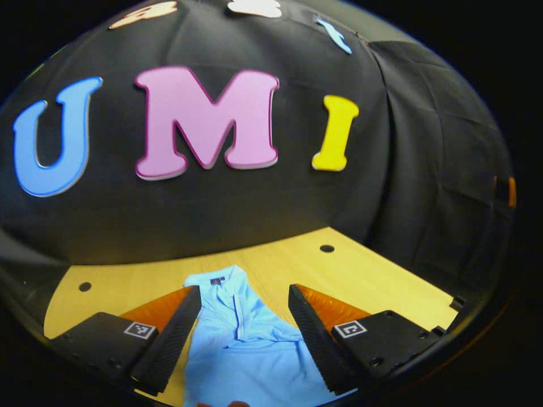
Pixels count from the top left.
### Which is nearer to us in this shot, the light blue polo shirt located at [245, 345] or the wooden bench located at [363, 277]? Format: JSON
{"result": "light blue polo shirt"}

